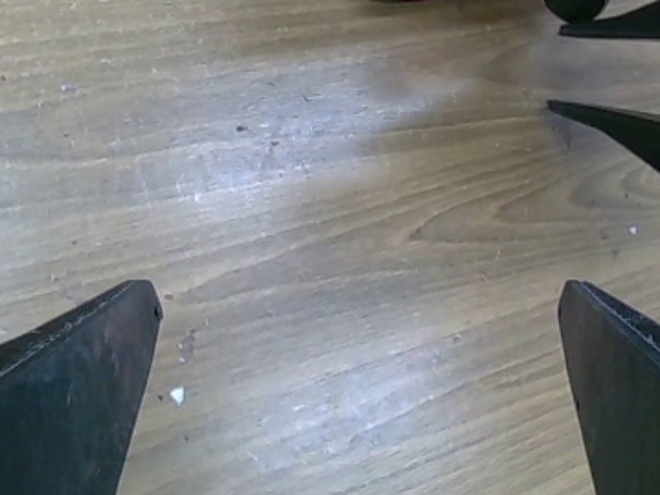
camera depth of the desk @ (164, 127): 26.8 centimetres
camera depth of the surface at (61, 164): 25.3 centimetres
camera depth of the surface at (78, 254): 25.4 centimetres
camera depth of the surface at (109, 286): 25.7 centimetres
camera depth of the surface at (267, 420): 27.5 centimetres
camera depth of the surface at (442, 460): 30.2 centimetres
